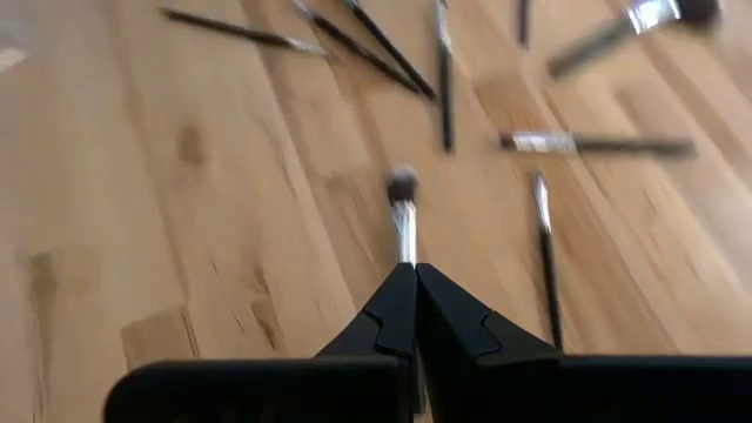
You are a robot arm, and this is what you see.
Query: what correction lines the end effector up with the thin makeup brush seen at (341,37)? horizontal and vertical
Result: 4.2 centimeters left / 7.9 centimeters up.
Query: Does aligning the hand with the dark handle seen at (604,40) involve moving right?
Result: Yes.
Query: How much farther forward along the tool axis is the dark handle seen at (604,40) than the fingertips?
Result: About 21.5 centimeters.
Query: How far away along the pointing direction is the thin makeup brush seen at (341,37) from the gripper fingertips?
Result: About 21.3 centimeters.
